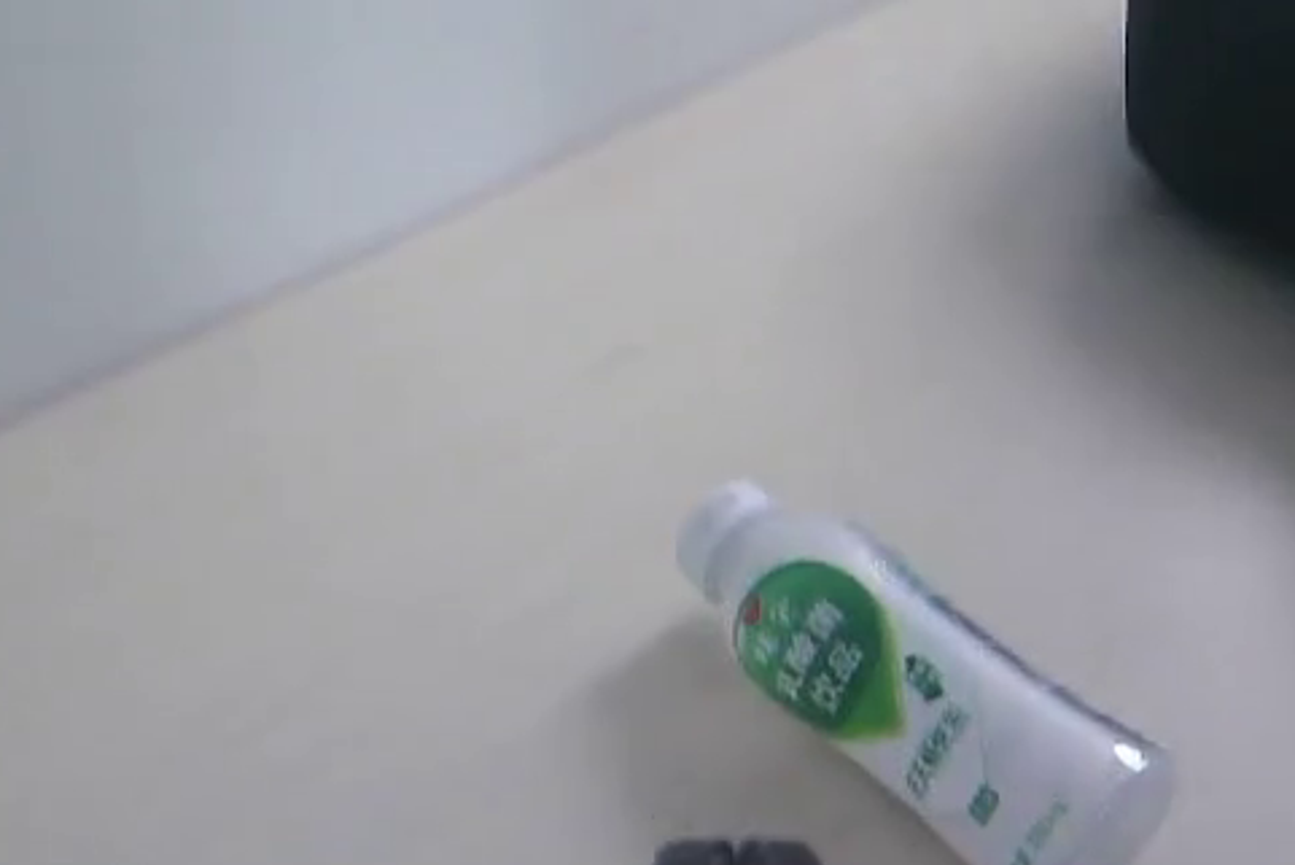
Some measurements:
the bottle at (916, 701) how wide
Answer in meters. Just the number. 0.057
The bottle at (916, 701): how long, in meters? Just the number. 0.183
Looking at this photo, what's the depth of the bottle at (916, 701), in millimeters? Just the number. 390
